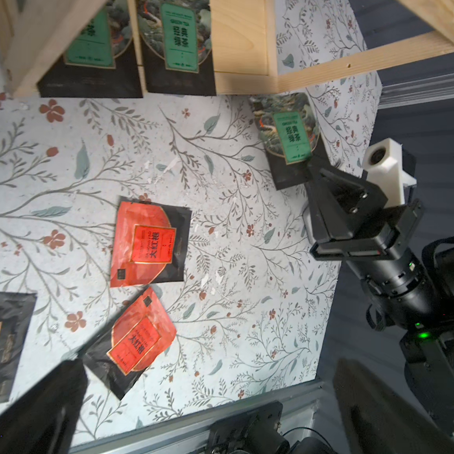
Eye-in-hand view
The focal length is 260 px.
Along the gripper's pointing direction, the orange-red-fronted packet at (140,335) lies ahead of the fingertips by 5.4 in.
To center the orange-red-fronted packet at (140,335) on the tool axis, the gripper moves 2.7 in left and 5.4 in down.
